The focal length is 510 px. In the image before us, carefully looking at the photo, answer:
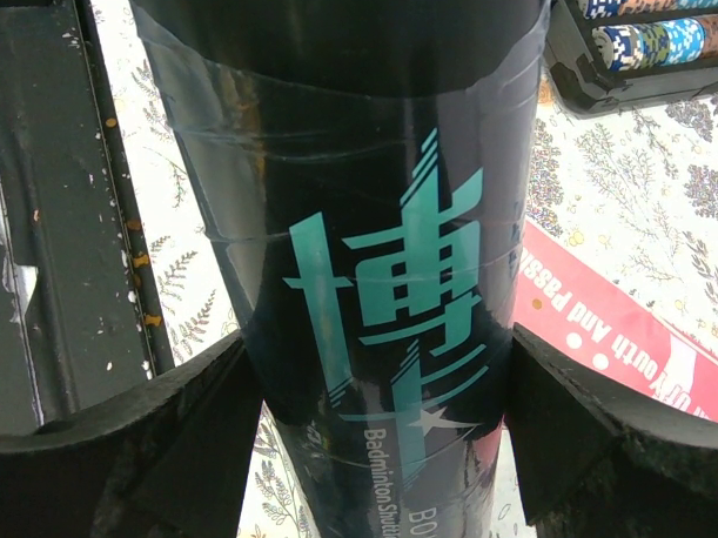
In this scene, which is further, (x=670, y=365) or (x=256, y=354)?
(x=670, y=365)

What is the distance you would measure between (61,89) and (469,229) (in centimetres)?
35.9

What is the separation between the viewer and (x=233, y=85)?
0.233ft

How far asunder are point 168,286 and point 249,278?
256mm

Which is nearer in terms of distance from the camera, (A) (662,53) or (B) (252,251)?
(B) (252,251)

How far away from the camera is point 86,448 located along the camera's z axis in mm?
64

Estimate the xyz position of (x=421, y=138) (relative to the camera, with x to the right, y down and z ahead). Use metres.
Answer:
(0.009, -0.019, 0.074)

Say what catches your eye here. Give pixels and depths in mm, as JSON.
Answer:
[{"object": "black tube", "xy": [387, 160], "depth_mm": 74}]

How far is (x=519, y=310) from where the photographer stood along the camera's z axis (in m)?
0.371

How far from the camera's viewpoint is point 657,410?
8.0 cm

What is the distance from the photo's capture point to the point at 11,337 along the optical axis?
0.976 feet

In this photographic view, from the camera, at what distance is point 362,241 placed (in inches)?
3.21

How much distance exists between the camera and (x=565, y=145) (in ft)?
1.446

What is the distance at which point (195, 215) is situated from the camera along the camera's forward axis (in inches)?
13.61

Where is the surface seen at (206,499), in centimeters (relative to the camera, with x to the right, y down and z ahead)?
(-3.0, 4.6, 10.2)

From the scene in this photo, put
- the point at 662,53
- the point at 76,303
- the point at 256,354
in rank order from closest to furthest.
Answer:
the point at 256,354 < the point at 76,303 < the point at 662,53

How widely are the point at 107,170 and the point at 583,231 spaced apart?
1.194 ft

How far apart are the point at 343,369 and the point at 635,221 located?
1.388 ft
